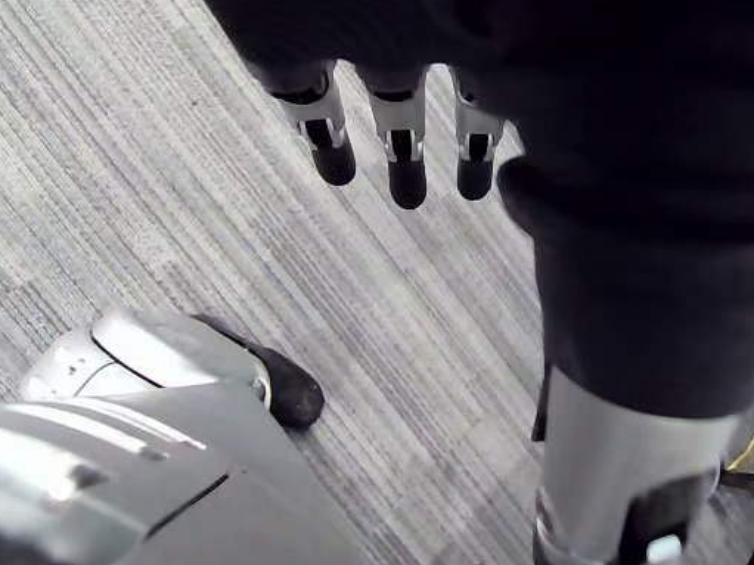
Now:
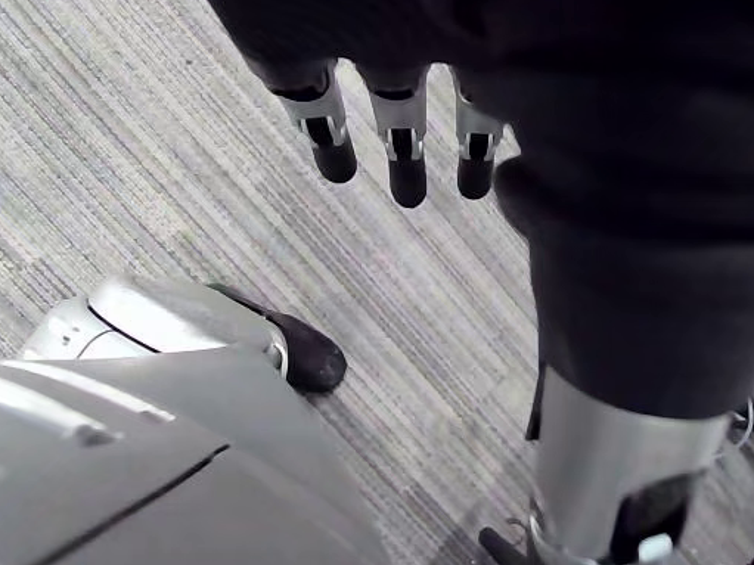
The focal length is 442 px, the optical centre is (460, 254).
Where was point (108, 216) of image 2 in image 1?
[101, 243]
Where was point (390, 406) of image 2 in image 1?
[364, 444]
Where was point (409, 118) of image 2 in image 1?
on the gripper
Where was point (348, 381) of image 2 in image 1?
[324, 417]
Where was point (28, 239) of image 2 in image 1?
[20, 262]
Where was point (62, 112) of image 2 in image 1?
[67, 142]
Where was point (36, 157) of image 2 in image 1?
[36, 183]
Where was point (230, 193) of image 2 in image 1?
[223, 227]
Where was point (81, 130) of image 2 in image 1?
[83, 160]
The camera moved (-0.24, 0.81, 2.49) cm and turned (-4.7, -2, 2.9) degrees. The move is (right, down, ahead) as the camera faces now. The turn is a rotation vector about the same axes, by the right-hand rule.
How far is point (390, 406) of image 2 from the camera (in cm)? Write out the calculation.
Same point in image 1: (364, 444)
Lens distortion: small
Without the rotation = (364, 444) rotated by (4.7, 2, -2.9) degrees = (391, 405)
Parallax in x = 391 - 390 = 1 px, too small to triangulate
Depth by eye: about 55.6 cm
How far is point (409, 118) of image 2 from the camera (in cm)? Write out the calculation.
Same point in image 1: it moves with the camera, so can't triangulate
Depth by eye: about 13.8 cm
